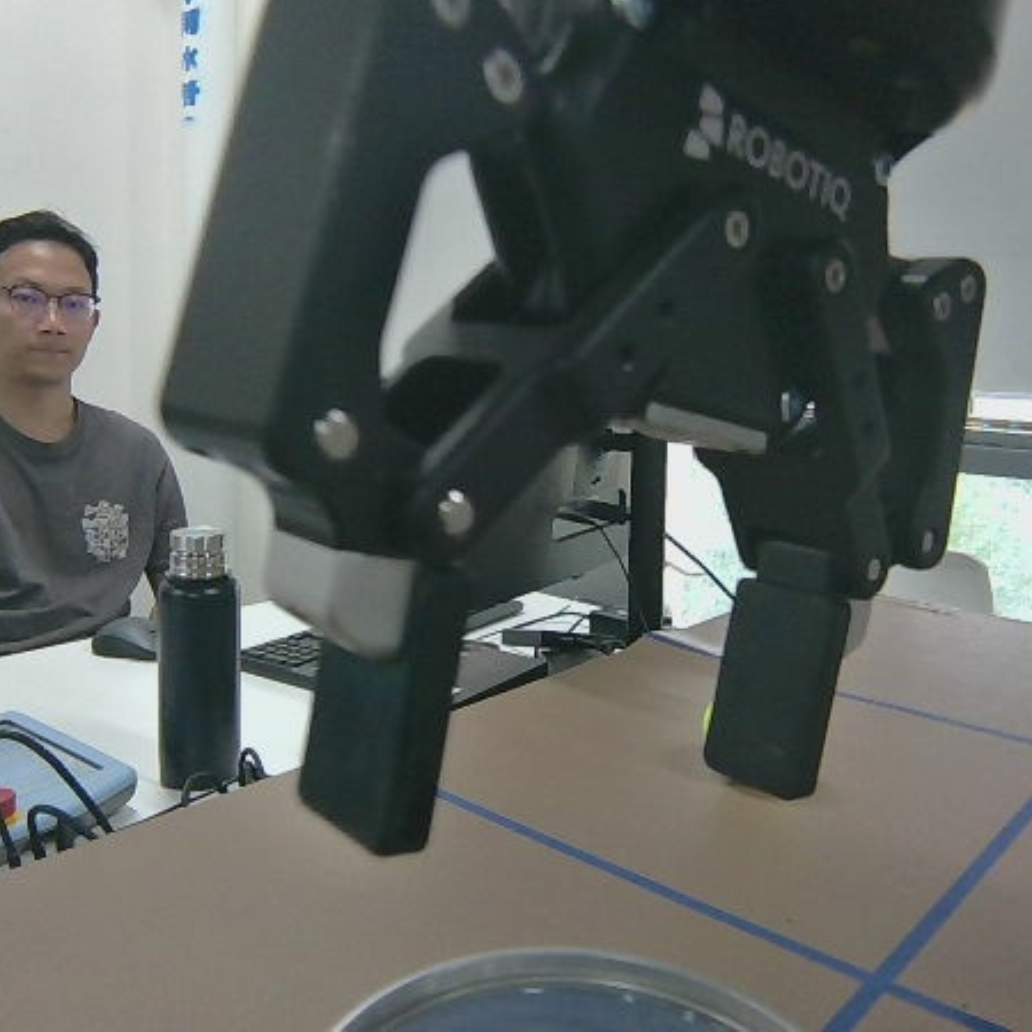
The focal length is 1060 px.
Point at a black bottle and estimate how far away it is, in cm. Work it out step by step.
Pixel: (198, 590)
Endpoints: (159, 658), (237, 658)
Apparent span = 237 - 159 = 78 px
Real span ≈ 6.6 cm
Depth = focal length · real span / apparent span = 1060 · 6.6 / 78 = 89.7 cm
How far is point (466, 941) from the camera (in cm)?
54.2
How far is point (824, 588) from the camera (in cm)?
18.9
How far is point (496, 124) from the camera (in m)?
0.12
